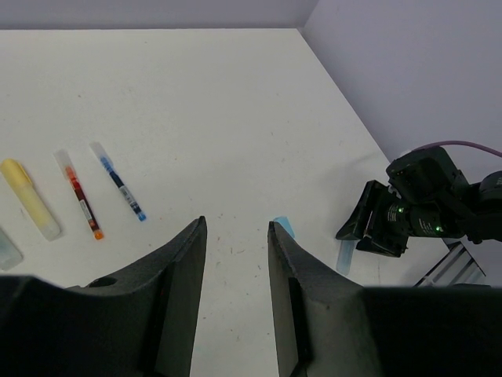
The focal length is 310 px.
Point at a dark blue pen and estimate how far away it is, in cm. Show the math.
Position in the image: (96, 147)
Edges: (93, 142), (144, 219)
Size in pixels = sqrt((144 - 93)^2 + (219 - 142)^2) = 92 px
Physical size: about 14.3 cm
Distance = focal length * physical size / size in pixels = 310 * 14.3 / 92 = 48.2 cm
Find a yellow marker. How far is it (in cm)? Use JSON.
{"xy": [18, 180], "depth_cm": 38.3}
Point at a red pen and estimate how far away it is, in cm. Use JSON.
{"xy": [61, 156], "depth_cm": 43.5}
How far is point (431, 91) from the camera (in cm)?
66.9
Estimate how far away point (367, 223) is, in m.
0.49
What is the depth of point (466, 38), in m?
0.59
